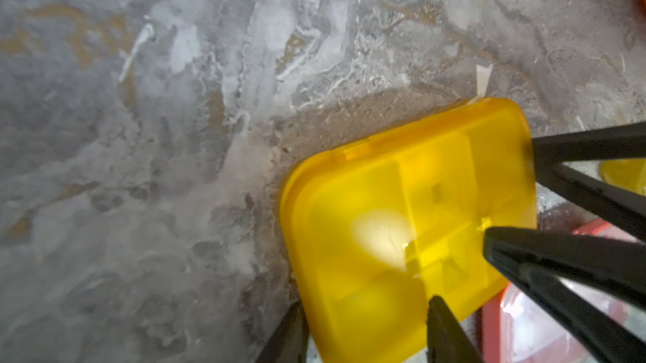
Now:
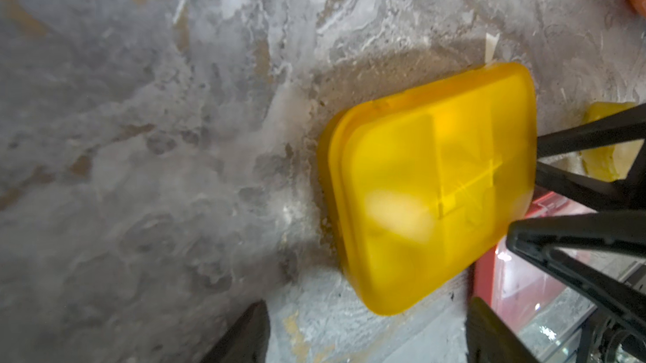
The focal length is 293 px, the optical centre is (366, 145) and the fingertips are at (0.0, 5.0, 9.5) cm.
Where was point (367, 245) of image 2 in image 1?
[327, 307]
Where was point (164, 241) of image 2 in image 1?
[110, 301]
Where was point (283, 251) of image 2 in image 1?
[245, 309]
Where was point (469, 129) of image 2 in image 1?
[450, 172]
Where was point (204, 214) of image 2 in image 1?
[154, 272]
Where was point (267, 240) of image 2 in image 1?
[227, 297]
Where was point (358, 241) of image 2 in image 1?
[316, 302]
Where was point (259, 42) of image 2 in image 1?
[212, 93]
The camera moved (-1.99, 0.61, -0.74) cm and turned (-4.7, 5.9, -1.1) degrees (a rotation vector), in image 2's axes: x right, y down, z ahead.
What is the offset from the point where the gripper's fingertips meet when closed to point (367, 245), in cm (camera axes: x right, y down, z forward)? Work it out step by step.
Same point in image 1: (327, 307)
Lens distortion: small
With the camera's turn undone = (327, 307) rotated by (4.7, -5.9, 1.1) degrees = (295, 279)
Disparity in x = 295 − 367 = -72 px
Pixels from centre = 295 − 366 = -71 px
Depth = (focal length × move right − pixels from centre × move ahead) ÷ disparity = (293 × (-1.99) − (-71) × (-0.74)) ÷ (-72) = (-583.07 − 52.54) ÷ (-72) = -635.61 ÷ (-72) = 8.8 cm
Right of the camera ≈ 0.0 cm
Down from the camera ≈ 2.8 cm
From the fingertips = (right, down, depth) − fingertips = (0.0, 2.8, 8.8) − (0.0, 5.0, 9.5) = (0.0, -2.2, -0.7) cm
If I closed now, would that point be between the fingertips? no
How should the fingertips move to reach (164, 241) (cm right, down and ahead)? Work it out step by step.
Same point in image 1: (110, 301)
Lens distortion: small
With the camera's turn undone = (110, 301) rotated by (4.7, -5.9, 1.1) degrees = (61, 280)
Disparity in x = 61 − 164 = -103 px
Pixels from centre = 61 − 366 = -305 px
Depth = (focal length × move right − pixels from centre × move ahead) ÷ disparity = (293 × (-1.99) − (-305) × (-0.74)) ÷ (-103) = (-583.07 − 225.7) ÷ (-103) = -808.77 ÷ (-103) = 7.9 cm
Right of the camera ≈ -5.4 cm
Down from the camera ≈ 2.4 cm
From the fingertips = (right, down, depth) − fingertips = (-5.4, 2.4, 7.9) − (0.0, 5.0, 9.5) = (-5.4, -2.6, -1.6) cm
If I closed now, would that point be between the fingertips? no
